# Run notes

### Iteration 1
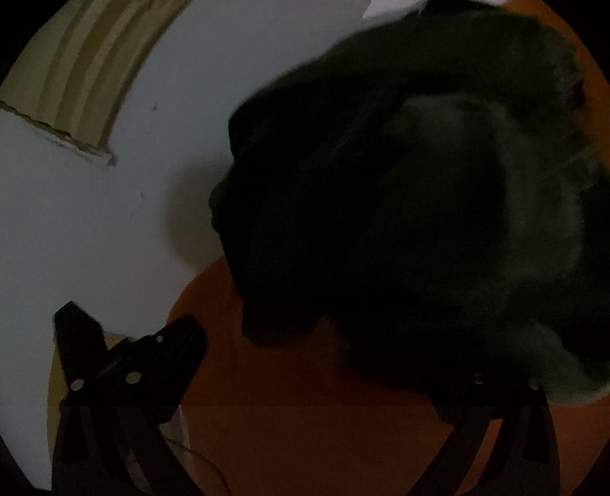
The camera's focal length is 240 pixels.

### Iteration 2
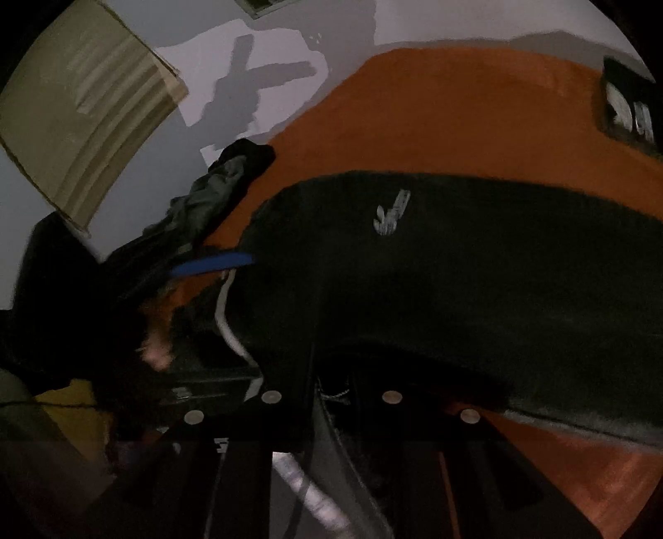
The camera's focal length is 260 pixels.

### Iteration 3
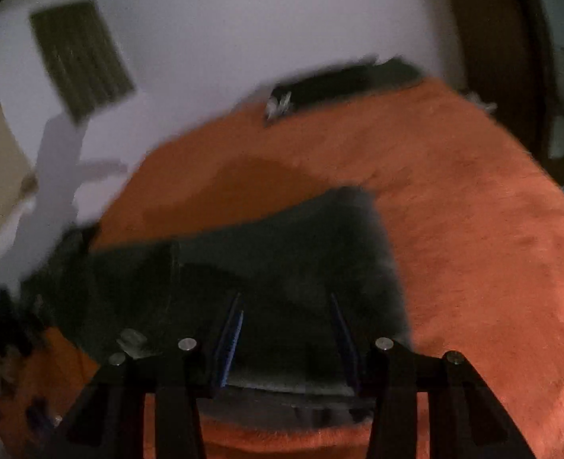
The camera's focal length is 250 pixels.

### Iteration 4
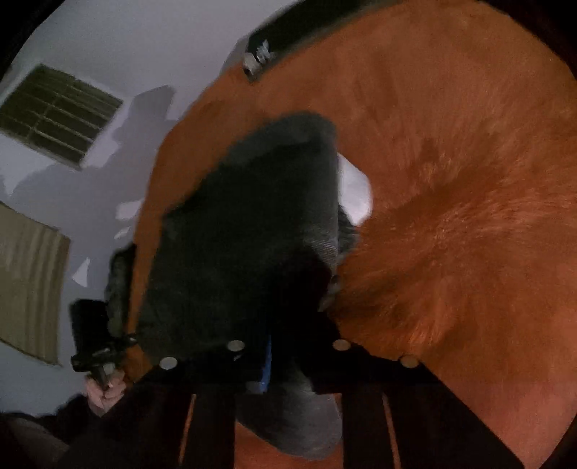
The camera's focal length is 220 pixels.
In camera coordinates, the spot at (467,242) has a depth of 15.5 cm.
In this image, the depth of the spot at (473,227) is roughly 15.3 cm.
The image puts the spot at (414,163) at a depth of 20.6 cm.
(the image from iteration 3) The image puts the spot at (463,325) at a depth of 17.2 cm.
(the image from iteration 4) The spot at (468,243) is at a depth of 15.4 cm.
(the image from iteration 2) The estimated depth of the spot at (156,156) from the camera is 67.3 cm.
